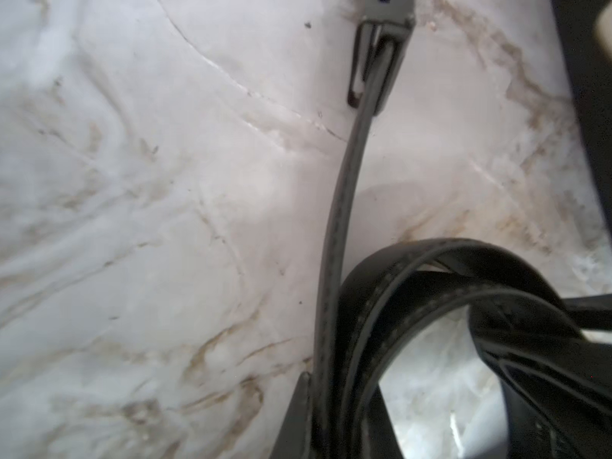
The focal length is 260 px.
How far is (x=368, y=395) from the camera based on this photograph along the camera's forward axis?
2.44 inches

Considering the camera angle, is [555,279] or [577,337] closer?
[577,337]

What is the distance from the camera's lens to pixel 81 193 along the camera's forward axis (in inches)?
3.54

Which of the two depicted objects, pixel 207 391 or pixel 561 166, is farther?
pixel 561 166

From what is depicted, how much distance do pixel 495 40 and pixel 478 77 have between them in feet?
0.081

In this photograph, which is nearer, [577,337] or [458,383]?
[577,337]

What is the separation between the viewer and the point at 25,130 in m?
0.090

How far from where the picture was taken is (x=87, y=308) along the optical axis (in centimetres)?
8.6

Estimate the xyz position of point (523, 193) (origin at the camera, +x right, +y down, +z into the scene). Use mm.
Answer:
(109, -17, 121)

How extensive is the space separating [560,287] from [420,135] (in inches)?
3.95

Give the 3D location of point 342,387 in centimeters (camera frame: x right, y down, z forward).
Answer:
(1.0, 3.8, 6.3)

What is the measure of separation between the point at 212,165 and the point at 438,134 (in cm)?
10.0

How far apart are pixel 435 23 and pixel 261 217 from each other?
0.122 m

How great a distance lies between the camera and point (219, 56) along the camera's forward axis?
104mm

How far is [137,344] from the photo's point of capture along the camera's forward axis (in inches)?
3.42

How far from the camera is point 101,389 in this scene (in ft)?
0.274

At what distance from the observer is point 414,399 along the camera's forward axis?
3.90 inches
